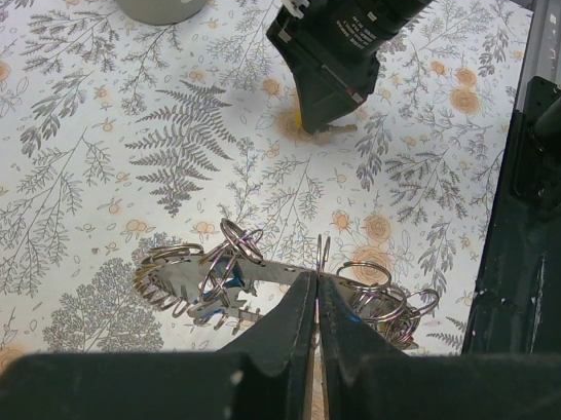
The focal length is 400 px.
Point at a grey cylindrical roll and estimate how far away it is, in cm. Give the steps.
Pixel: (159, 0)
Edges: (119, 5), (203, 5)
Apparent size = 203 - 119 = 84 px
Real size ≈ 8.9 cm
Depth = focal length × real size / apparent size = 400 × 8.9 / 84 = 42.4 cm
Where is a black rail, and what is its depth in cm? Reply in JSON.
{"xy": [534, 242], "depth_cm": 44.4}
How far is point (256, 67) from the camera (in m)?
0.45
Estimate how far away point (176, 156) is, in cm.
39.3
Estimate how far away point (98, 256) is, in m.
0.34
